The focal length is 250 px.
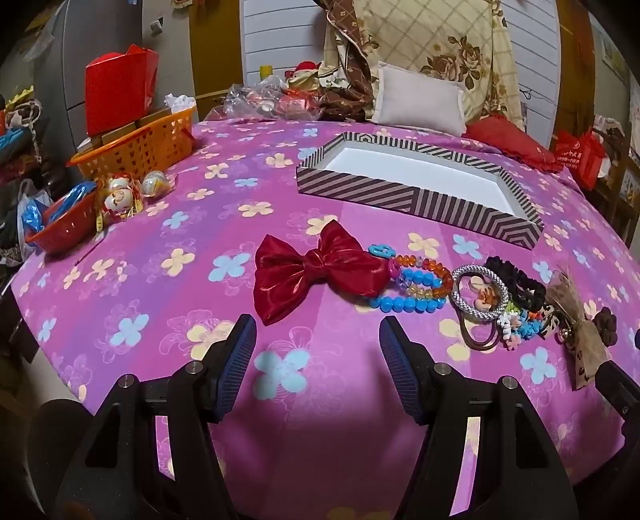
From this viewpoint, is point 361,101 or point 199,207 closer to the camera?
point 199,207

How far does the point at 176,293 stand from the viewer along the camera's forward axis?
7.47 inches

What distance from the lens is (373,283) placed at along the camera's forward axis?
6.87 inches

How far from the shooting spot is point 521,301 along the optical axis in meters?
0.15

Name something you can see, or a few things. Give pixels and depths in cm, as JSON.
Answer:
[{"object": "pink flowered bedspread", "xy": [160, 224], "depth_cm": 27.5}, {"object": "red satin bow", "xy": [316, 272], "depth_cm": 18.7}]

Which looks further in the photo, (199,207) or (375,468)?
(199,207)

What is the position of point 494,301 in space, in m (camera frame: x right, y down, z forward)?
(0.151, 0.034, 0.167)

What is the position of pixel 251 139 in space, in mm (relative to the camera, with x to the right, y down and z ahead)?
(-160, -302, 543)

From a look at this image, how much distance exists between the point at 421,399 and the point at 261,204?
28.0 cm

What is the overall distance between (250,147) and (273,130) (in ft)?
0.56

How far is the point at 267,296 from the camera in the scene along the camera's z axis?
173 millimetres

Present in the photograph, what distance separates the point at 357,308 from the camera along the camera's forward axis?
0.18 m

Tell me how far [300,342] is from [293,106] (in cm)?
93.2

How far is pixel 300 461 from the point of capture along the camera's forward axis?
0.10 metres

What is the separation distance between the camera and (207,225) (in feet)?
0.88

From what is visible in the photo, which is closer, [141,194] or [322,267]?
[322,267]

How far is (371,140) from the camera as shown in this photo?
0.43m

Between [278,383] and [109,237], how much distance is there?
32.6 centimetres
